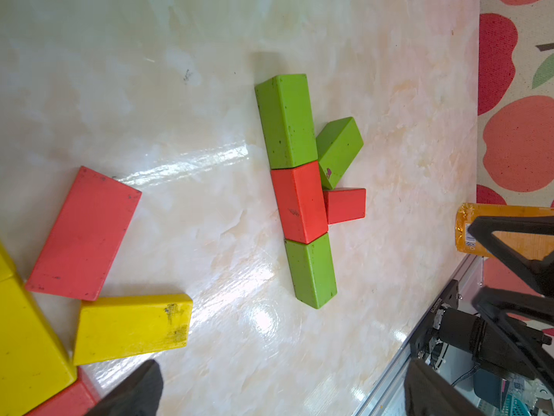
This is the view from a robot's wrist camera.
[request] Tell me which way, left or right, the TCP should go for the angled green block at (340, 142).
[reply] Right.
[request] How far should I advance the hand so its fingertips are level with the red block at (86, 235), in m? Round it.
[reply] 0.05 m.
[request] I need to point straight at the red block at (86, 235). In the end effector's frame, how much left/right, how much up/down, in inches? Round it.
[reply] Left by 4 in, then up by 1 in.
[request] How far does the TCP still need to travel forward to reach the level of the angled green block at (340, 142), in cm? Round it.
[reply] 17 cm.
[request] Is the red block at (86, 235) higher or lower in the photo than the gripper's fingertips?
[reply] Higher.
